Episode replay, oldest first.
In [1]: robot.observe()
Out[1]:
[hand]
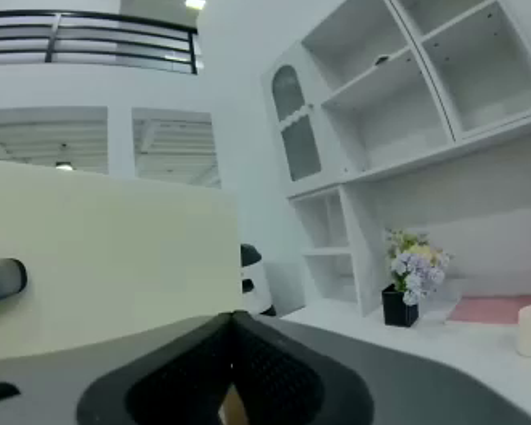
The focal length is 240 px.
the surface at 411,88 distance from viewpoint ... 80.1 centimeters.
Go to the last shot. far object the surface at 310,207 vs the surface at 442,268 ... The surface at 310,207.
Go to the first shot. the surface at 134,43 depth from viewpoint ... 191.3 centimeters.
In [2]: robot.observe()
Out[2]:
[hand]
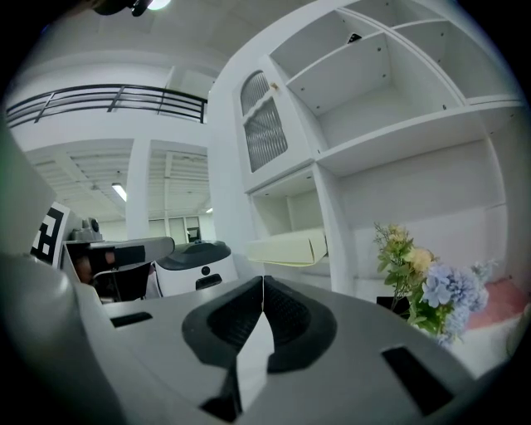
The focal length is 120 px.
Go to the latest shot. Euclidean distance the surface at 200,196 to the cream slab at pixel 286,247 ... 400.8 centimeters.
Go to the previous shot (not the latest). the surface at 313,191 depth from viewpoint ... 96.8 centimeters.
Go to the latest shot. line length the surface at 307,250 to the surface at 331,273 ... 11.8 centimeters.
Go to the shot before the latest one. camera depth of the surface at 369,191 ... 97.7 centimeters.
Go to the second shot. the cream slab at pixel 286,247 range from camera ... 28.2 centimeters.
